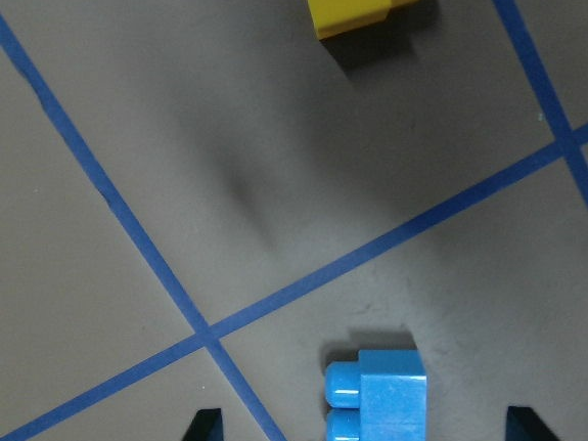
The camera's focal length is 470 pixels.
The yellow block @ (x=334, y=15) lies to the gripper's left.
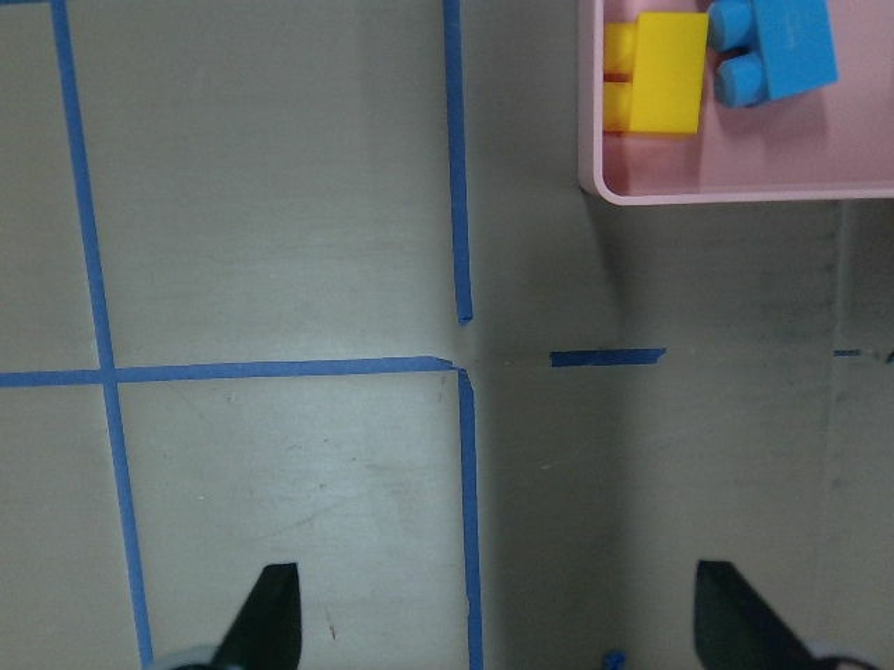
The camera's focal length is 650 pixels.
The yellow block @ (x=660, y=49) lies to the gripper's right.
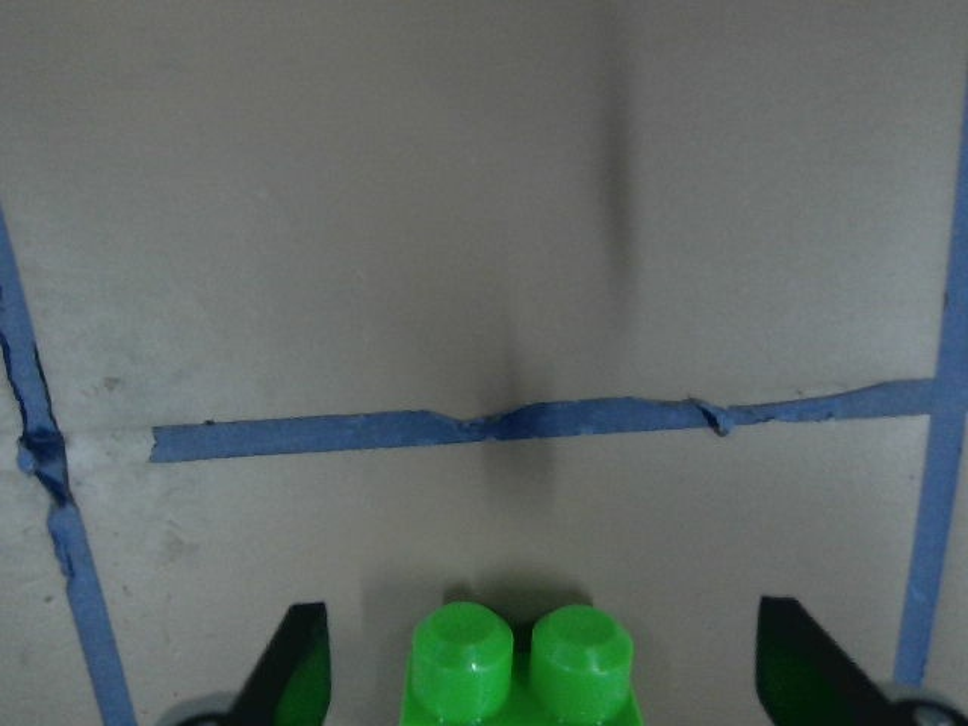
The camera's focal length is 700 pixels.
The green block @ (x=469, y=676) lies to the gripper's left.
